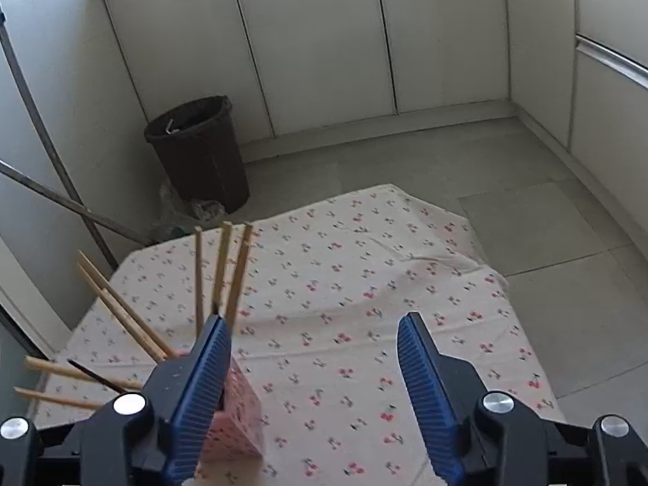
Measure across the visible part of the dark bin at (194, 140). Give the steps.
Real size ≈ 21.1 cm
Opposite edges: (164, 166), (239, 150)
Size in the image = sqrt((239 - 164)^2 + (166 - 150)^2) = 77 px
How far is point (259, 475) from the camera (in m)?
0.329
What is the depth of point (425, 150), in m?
1.236
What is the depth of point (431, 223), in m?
0.596
